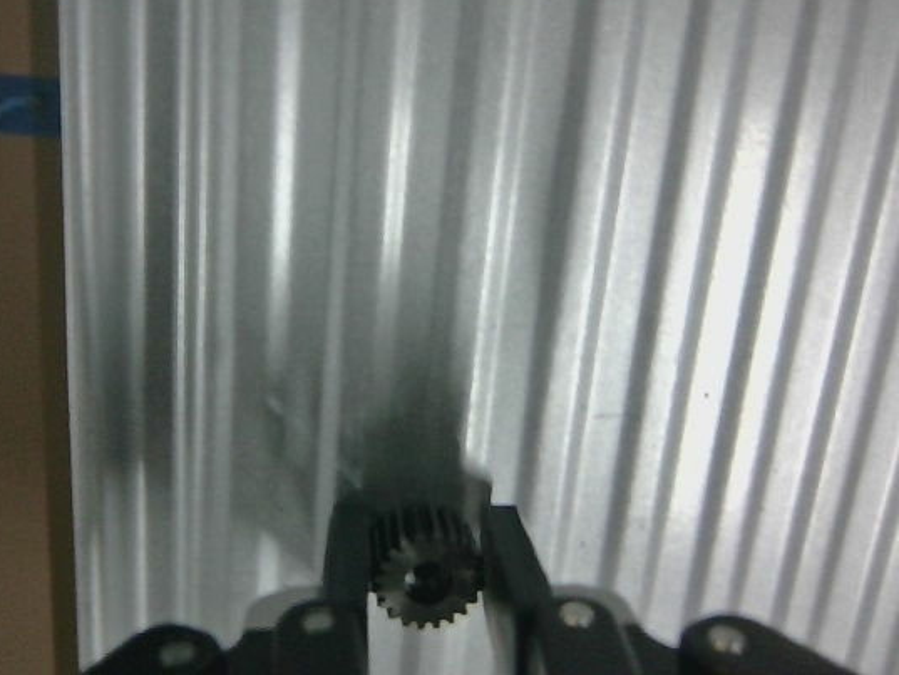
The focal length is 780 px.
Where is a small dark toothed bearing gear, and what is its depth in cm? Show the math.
Position in the image: (424, 553)
Endpoints: (426, 506), (426, 623)
Size in pixels = 623 − 506 = 117 px
Actual size ≈ 2.1 cm
Distance = focal length × actual size ÷ size in pixels = 780 × 2.1 ÷ 117 = 14.0 cm
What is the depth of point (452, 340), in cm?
14.9
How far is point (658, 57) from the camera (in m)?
0.139
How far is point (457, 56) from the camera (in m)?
0.136
